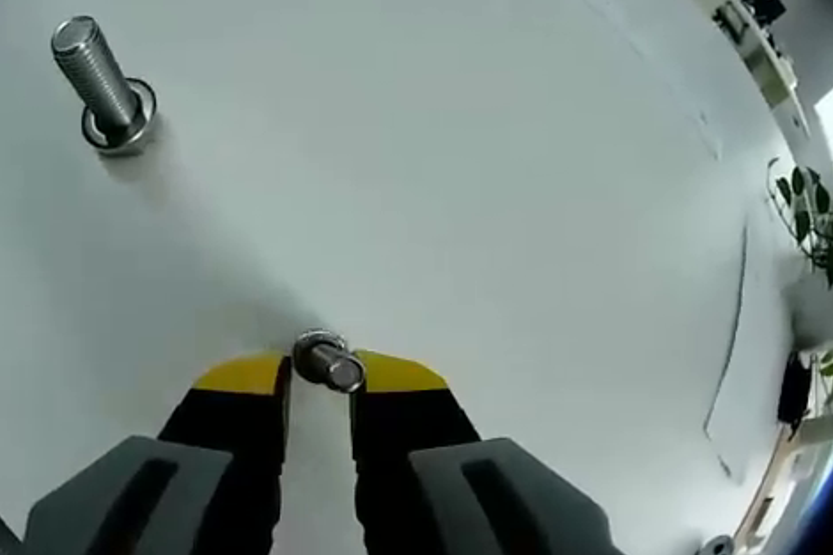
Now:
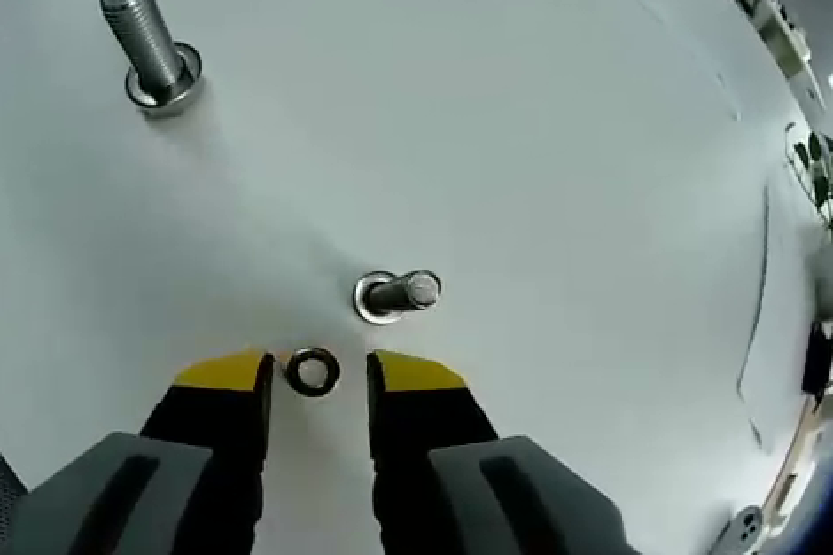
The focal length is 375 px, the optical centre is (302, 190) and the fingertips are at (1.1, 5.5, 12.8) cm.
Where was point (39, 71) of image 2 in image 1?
[8, 93]
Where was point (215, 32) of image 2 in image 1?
[184, 53]
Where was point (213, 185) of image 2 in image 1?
[171, 222]
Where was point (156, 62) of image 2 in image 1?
[110, 103]
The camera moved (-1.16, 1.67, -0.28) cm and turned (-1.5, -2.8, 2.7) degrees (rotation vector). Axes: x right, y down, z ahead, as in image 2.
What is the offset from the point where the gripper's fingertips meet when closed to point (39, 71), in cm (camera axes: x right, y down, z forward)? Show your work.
Match in image 1: (8, 93)
Lens distortion: too large to triangulate
Depth by eye ≈ 17.8 cm
Right of the camera ≈ -15.9 cm
Down from the camera ≈ -7.2 cm
From the fingertips = (right, down, depth) - fingertips = (-15.9, -7.2, 17.8) - (1.1, 5.5, 12.8) = (-17.0, -12.7, 5.0) cm
If I closed now, would that point be between the fingertips? no
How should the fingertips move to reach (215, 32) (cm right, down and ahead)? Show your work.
Match in image 1: (184, 53)
Lens distortion: too large to triangulate
Depth by eye ≈ 18.1 cm
Right of the camera ≈ -4.6 cm
Down from the camera ≈ -8.3 cm
From the fingertips = (right, down, depth) - fingertips = (-4.6, -8.3, 18.1) - (1.1, 5.5, 12.8) = (-5.7, -13.8, 5.3) cm
If I closed now, would that point be between the fingertips? no
